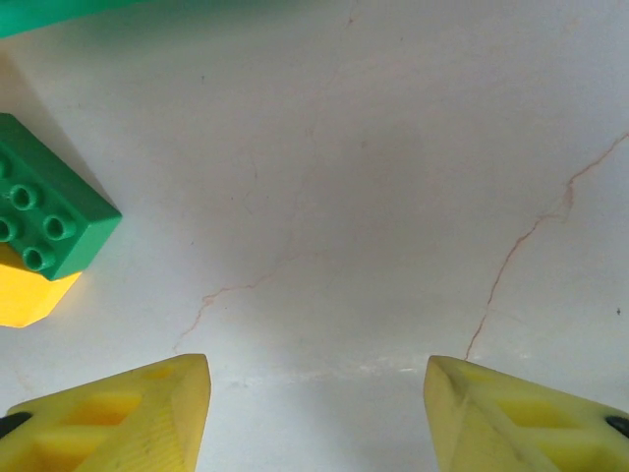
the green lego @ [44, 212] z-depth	140 mm
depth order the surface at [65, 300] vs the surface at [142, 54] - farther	the surface at [65, 300]
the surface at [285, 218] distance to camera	147 mm
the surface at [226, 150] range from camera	145 mm
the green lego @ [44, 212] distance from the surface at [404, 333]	141 mm
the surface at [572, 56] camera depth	121 mm
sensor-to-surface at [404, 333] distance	148 mm
